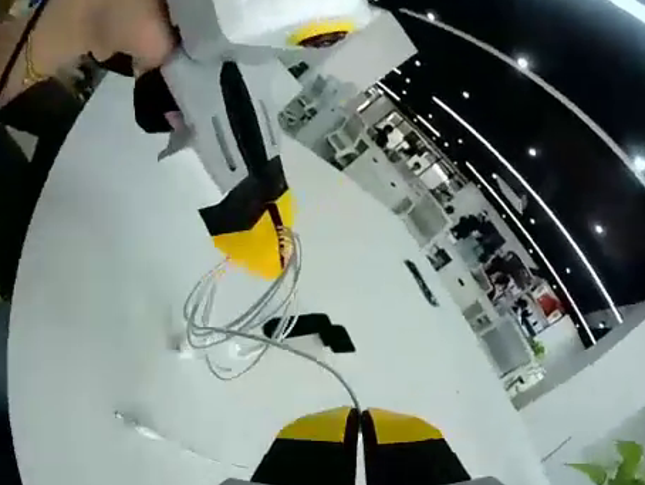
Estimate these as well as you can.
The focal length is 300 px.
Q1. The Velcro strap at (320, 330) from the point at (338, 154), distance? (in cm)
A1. About 323 cm.

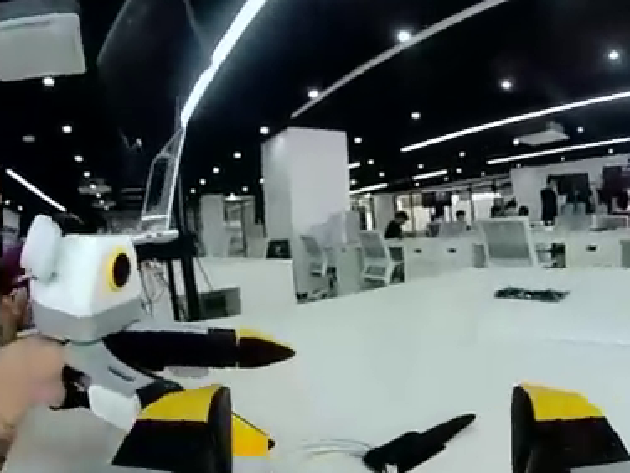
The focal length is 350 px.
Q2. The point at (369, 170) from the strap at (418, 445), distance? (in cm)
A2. About 558 cm.

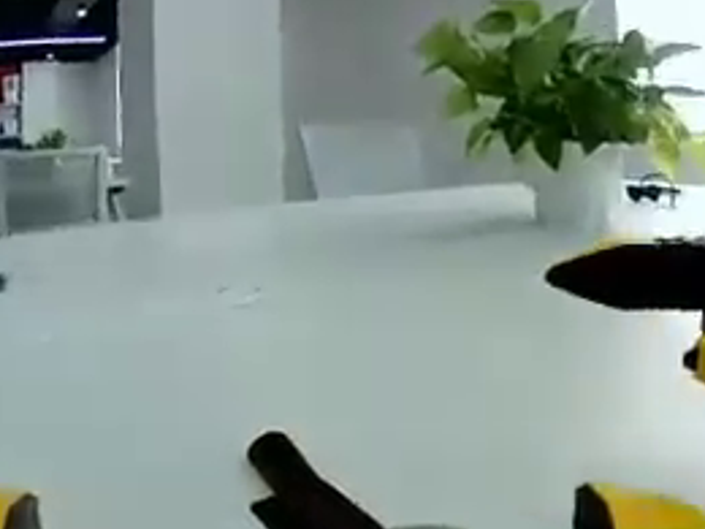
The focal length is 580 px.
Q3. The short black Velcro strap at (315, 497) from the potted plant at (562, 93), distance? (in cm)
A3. About 69 cm.

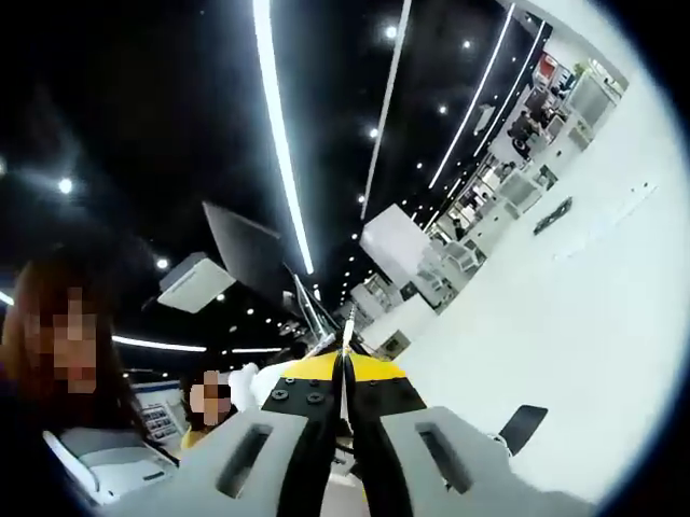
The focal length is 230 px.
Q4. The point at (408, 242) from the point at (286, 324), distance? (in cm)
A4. About 365 cm.

